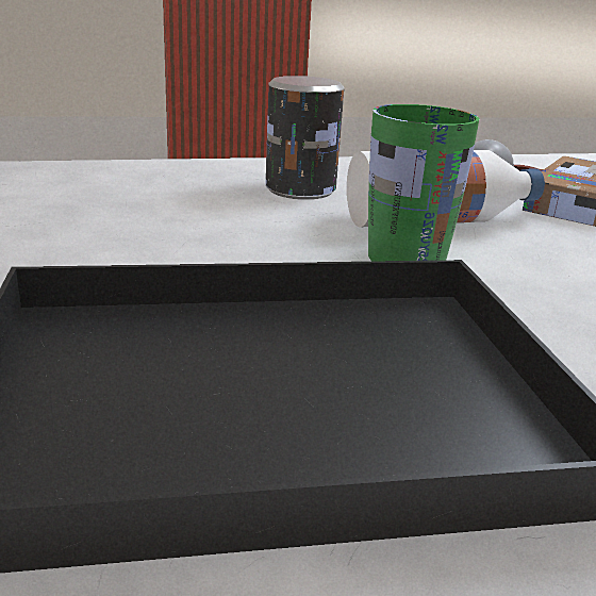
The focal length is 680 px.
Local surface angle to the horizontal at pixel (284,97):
90°
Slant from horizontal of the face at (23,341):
0°
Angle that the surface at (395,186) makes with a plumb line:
3°
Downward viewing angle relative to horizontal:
26°
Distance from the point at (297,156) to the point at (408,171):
19.5 cm
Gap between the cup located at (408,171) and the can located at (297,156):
12.0 cm
